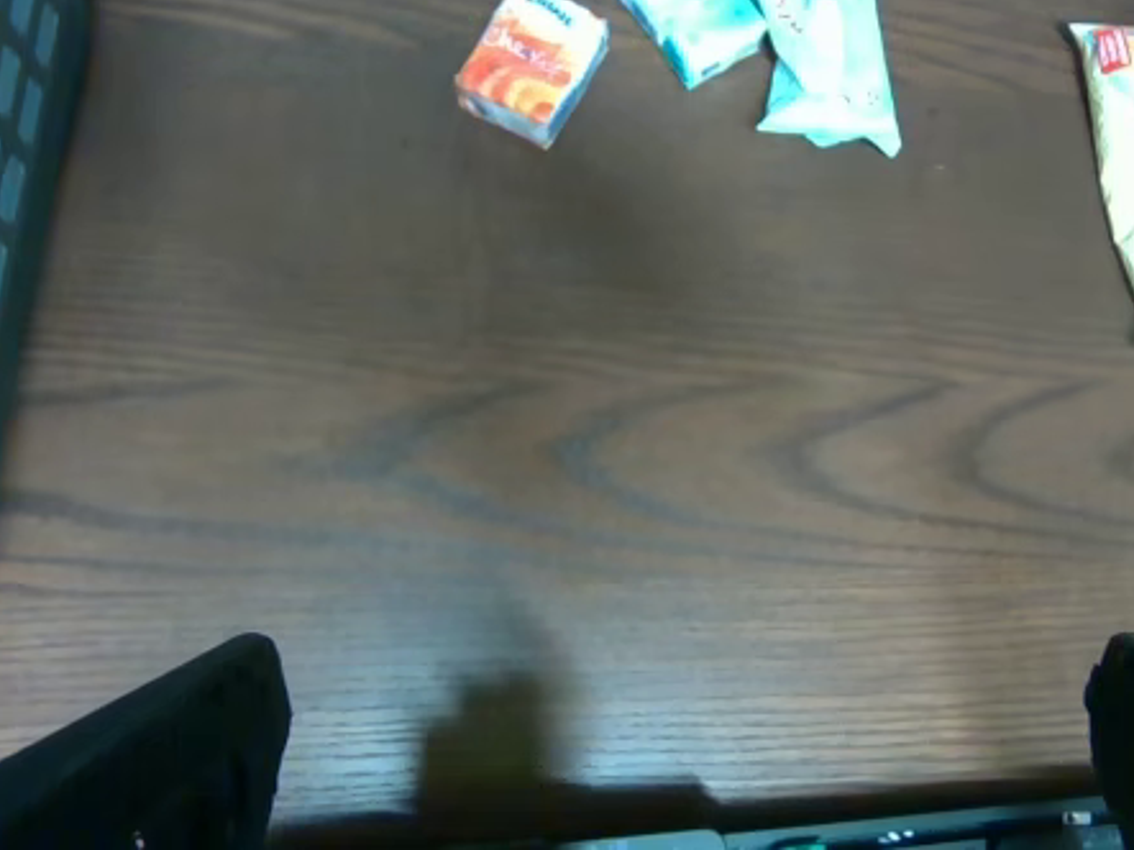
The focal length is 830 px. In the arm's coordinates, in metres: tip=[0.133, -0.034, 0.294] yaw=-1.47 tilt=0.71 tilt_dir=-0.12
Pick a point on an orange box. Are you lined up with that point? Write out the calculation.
Orange box: at (546, 42)
Where the gripper would land if it went straight down: (548, 613)
Error right in the picture ≈ -0.016 m
Error up in the picture ≈ 0.281 m
Picture right, in the arm's axes = (cos(yaw), sin(yaw)) = (cos(-1.47), sin(-1.47)) = (0.101, -0.995)
Picture up, in the arm's axes = (-sin(yaw), cos(yaw)) = (0.995, 0.101)
Move = error right × picture right + error up × picture up = -0.016 × (0.101, -0.995) + 0.281 × (0.995, 0.101) = (0.278, 0.044) m
Target = tip + move = (0.133, -0.034) + (0.278, 0.044) = (0.411, 0.010) m
Length of the move = √(0.278² + 0.044²) = 0.281 m
Lined up (within 0.02 m)? 0.281 ≥ 0.02, so no
